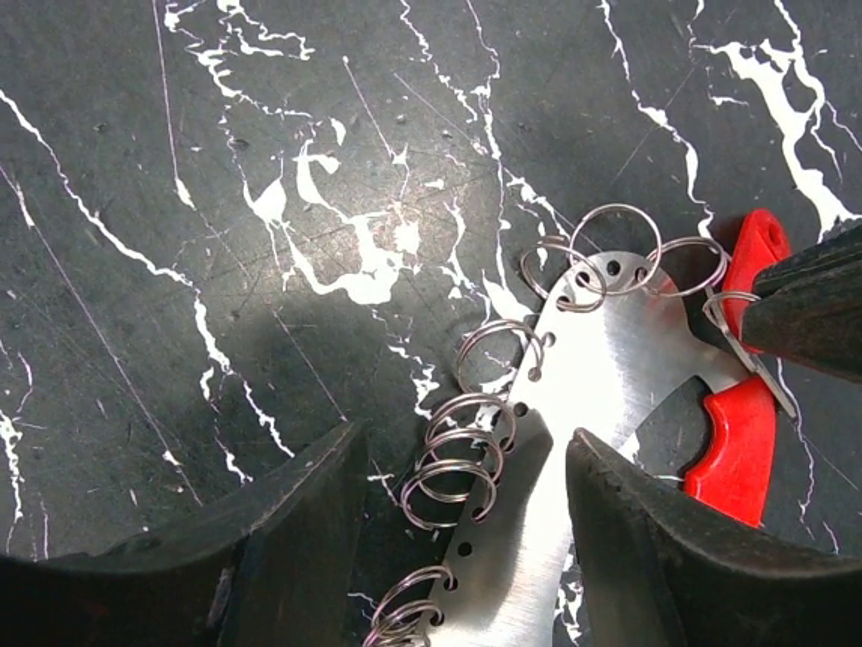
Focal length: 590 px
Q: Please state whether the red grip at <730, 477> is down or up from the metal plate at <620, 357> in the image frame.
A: down
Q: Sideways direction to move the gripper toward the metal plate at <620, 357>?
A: right
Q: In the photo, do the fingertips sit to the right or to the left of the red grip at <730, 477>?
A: left
